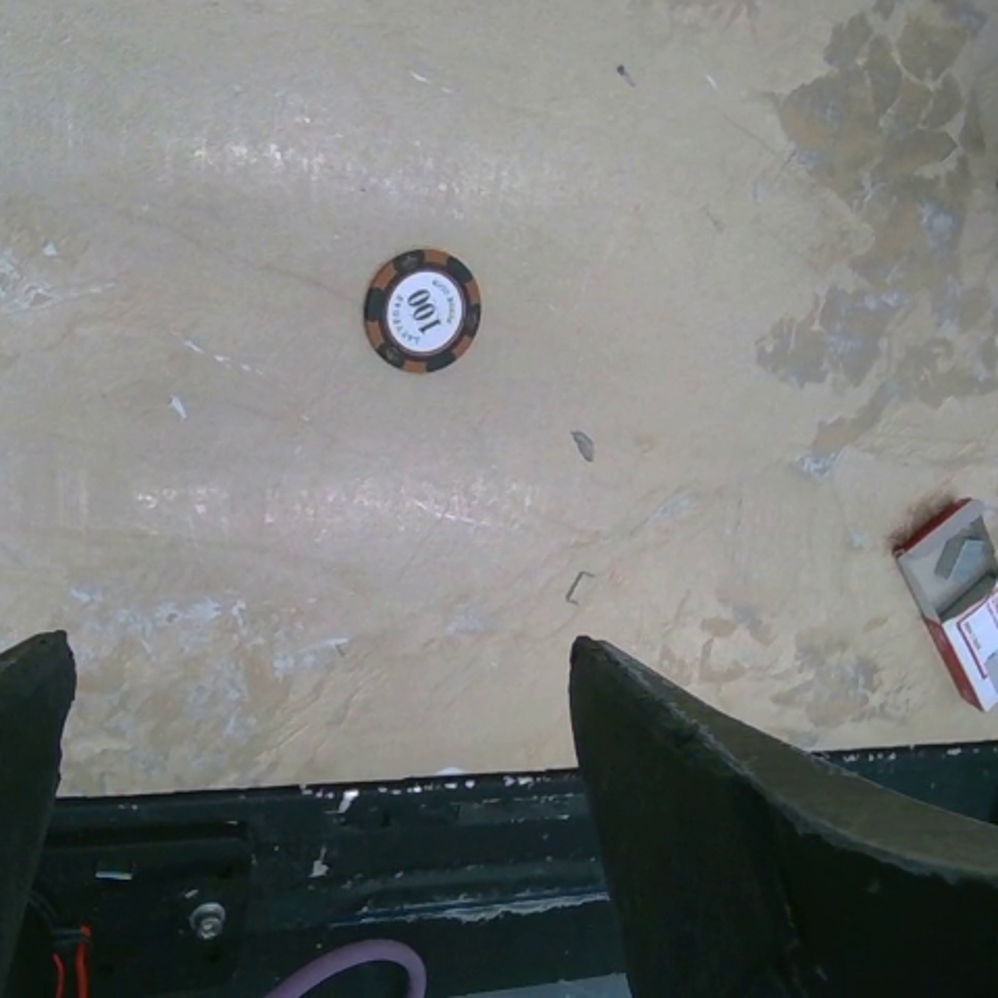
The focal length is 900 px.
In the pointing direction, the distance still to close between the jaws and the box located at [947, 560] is 16.8 cm.
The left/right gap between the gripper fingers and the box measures 27.1 cm to the right.
